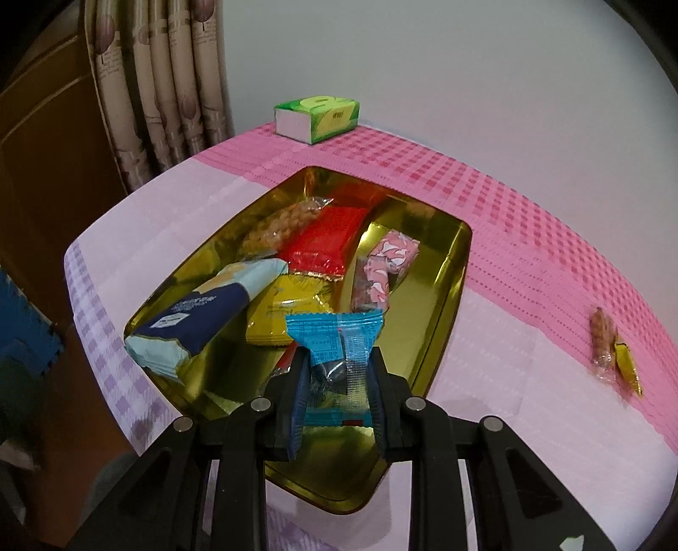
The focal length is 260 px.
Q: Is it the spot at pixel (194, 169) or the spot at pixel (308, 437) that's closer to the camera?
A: The spot at pixel (308, 437).
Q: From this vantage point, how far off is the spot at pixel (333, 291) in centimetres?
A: Approximately 19.0 cm.
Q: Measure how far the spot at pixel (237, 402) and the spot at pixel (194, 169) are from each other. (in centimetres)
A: Approximately 36.4 cm.
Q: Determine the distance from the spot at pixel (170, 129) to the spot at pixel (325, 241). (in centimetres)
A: Approximately 77.4 cm.
